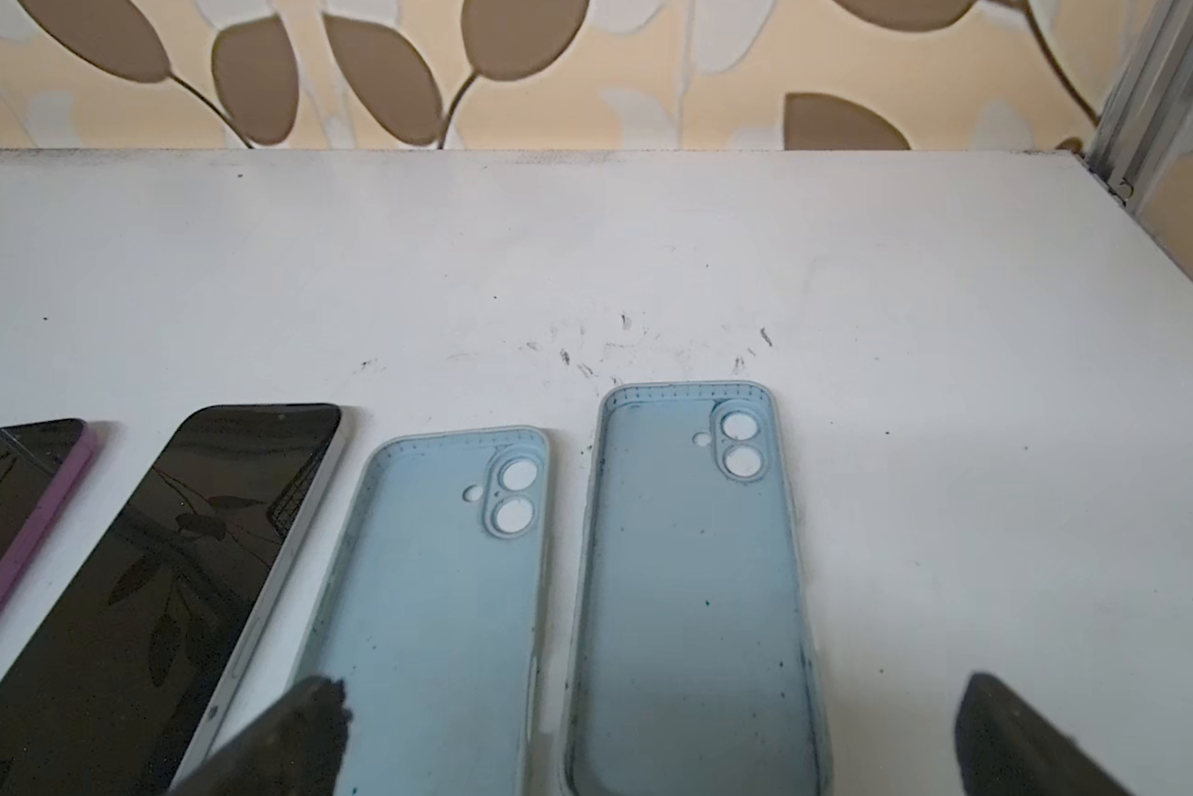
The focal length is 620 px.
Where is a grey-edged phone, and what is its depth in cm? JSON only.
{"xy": [144, 617], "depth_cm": 20.1}
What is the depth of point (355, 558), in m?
0.22
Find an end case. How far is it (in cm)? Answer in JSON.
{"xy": [695, 606], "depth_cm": 20.2}
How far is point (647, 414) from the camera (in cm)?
26.5
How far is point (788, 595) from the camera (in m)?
0.20
